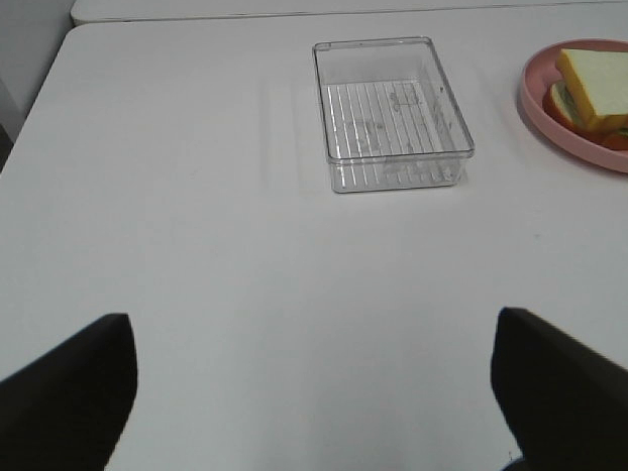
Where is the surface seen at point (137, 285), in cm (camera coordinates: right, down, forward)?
(-14.6, 4.2, 41.6)

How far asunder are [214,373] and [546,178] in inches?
14.14

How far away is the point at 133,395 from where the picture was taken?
121mm

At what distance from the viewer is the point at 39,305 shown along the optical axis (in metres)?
0.41

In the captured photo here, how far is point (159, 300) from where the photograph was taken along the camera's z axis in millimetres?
408

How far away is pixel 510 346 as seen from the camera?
0.370 feet

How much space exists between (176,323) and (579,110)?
0.43m

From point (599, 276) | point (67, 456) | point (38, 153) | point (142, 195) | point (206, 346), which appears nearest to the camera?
point (67, 456)

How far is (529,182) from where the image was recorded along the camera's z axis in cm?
48.6

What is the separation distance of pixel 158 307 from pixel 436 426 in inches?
8.96

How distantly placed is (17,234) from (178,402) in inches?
8.97

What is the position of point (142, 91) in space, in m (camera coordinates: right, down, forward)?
(-0.200, -0.169, 0.580)

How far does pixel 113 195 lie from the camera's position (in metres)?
0.48

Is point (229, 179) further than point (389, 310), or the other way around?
point (229, 179)

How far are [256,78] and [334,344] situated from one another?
355 mm

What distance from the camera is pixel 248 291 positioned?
16.21 inches

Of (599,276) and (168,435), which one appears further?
(599,276)

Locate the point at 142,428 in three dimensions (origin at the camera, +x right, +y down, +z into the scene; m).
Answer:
(-0.116, 0.131, 0.347)

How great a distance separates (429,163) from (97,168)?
32.7cm

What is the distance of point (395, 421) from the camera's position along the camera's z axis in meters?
0.35

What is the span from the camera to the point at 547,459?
100 millimetres

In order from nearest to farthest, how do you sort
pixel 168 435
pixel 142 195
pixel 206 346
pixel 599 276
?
pixel 168 435
pixel 206 346
pixel 599 276
pixel 142 195

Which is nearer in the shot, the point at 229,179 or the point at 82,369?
the point at 82,369
